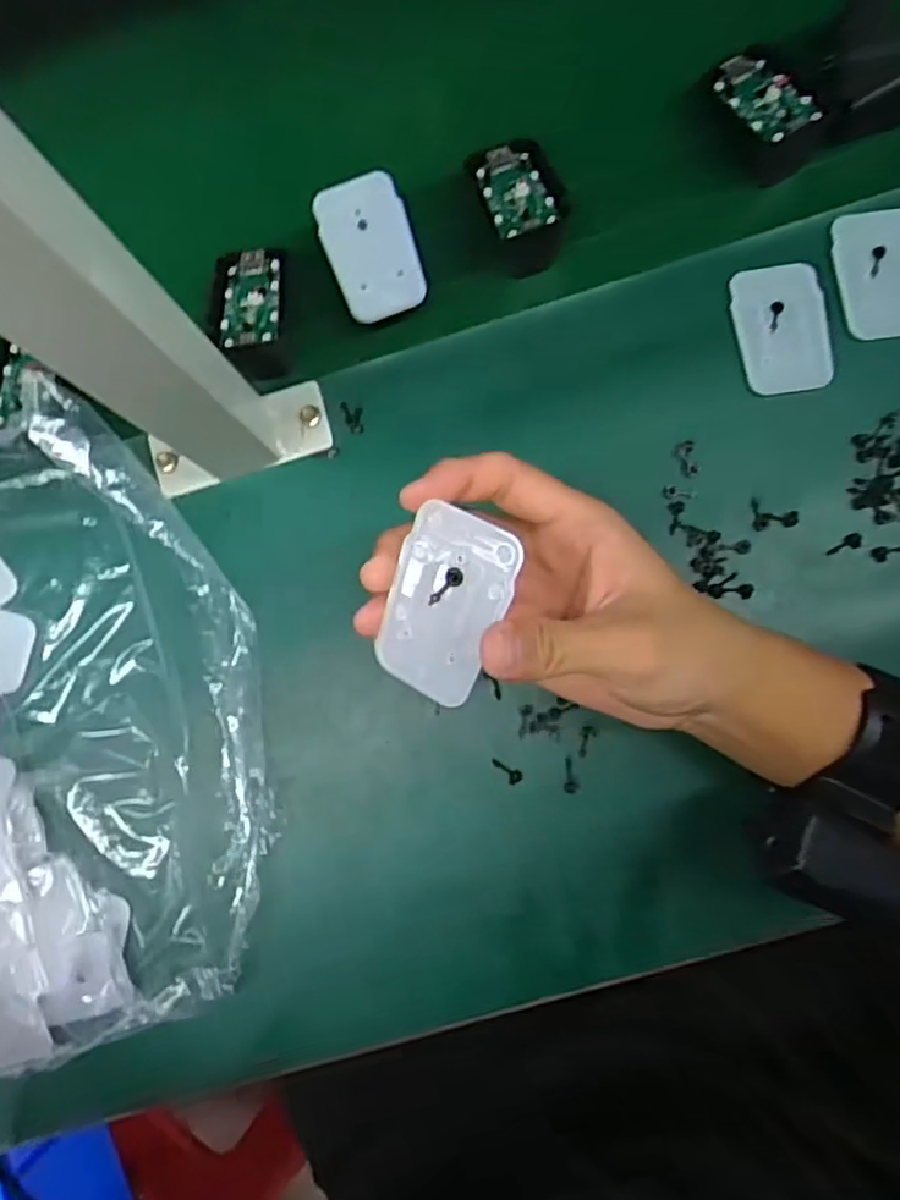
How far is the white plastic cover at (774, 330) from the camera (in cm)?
41.6
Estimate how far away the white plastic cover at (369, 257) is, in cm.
41.5
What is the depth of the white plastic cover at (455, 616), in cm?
27.8
